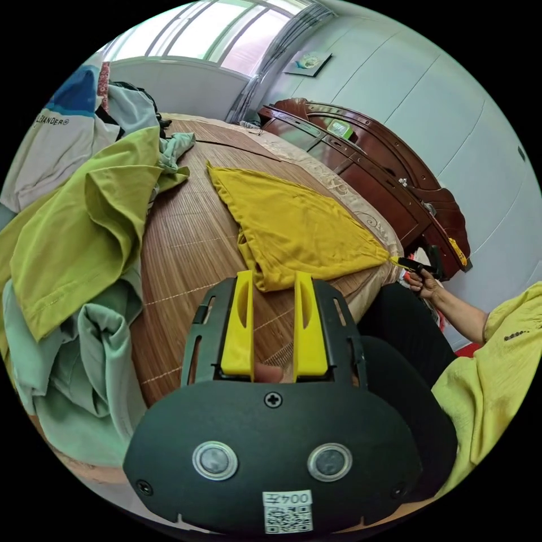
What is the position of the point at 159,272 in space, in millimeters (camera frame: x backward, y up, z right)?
(-172, 4, -147)

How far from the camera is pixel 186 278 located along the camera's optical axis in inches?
7.38

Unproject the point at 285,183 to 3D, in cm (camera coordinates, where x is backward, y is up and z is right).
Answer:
(-54.2, 34.7, 4.3)

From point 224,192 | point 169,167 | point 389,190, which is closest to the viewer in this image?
point 169,167

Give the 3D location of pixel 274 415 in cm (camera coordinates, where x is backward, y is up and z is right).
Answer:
(-4.0, -4.7, 0.0)

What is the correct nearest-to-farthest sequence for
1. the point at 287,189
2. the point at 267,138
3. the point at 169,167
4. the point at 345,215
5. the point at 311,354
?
the point at 311,354, the point at 169,167, the point at 287,189, the point at 345,215, the point at 267,138

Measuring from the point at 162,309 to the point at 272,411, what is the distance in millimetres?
165

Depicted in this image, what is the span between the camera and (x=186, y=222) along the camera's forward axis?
24.3 centimetres

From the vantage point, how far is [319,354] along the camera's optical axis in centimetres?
6.7

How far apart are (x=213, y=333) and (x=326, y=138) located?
5.384 ft

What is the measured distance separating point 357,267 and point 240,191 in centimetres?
36.9

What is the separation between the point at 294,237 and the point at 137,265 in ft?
0.956

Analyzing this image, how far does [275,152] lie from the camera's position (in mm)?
981

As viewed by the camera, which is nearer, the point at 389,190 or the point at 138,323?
the point at 138,323

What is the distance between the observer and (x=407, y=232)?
820 millimetres

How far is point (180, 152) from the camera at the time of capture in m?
0.335

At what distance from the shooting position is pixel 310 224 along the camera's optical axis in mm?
419

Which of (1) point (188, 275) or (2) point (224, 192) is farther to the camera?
(2) point (224, 192)

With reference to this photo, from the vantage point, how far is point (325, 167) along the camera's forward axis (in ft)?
3.400

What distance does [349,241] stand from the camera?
0.496 metres

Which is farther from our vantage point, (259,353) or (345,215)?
(345,215)

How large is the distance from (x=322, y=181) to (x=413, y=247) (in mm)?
796

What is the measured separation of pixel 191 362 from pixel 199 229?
0.774ft
